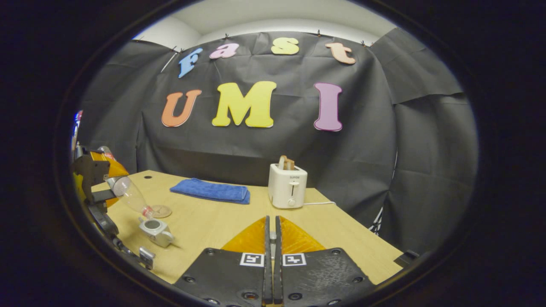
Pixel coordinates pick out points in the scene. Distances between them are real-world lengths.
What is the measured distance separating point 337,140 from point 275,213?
19.52 inches

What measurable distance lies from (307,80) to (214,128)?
1.887ft

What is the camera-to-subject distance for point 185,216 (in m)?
0.34

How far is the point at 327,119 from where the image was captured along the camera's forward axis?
61.6cm

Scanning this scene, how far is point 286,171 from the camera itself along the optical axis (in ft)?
1.60

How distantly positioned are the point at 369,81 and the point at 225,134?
913 mm

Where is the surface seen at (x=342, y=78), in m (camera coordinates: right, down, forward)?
(0.397, -0.543, 0.549)

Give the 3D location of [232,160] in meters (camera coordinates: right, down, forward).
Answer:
(-0.192, -0.032, 0.702)

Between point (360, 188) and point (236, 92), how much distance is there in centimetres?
90.7

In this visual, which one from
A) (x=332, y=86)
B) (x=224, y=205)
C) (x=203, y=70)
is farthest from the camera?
(x=203, y=70)

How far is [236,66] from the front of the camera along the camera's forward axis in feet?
2.05

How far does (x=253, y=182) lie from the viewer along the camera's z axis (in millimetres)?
731

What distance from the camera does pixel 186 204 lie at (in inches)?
16.74

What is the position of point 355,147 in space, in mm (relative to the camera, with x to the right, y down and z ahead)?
(442, -113, 630)

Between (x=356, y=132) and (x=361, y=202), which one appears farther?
(x=361, y=202)

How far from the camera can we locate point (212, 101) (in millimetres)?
677

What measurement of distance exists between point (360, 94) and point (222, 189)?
0.89 m

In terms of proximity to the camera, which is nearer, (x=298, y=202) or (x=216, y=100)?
(x=298, y=202)

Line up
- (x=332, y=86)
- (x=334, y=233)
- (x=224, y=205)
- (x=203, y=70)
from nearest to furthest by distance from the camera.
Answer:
(x=334, y=233) < (x=224, y=205) < (x=332, y=86) < (x=203, y=70)

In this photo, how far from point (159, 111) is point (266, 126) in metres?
0.78

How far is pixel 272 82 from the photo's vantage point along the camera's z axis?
0.62 metres

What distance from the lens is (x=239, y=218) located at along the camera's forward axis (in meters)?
0.40

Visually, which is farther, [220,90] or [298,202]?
[220,90]
